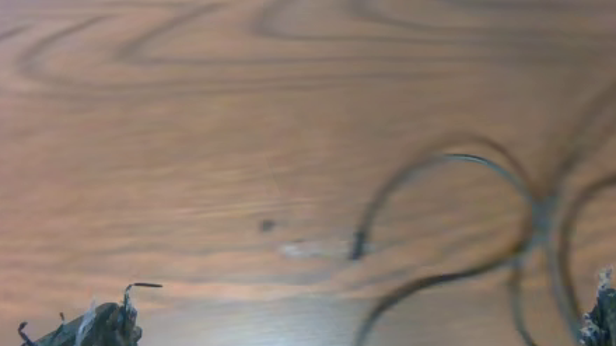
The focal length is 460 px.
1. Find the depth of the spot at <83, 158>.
45.6 centimetres
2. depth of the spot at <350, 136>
41.3 centimetres
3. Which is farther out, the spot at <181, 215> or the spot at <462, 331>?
the spot at <181, 215>
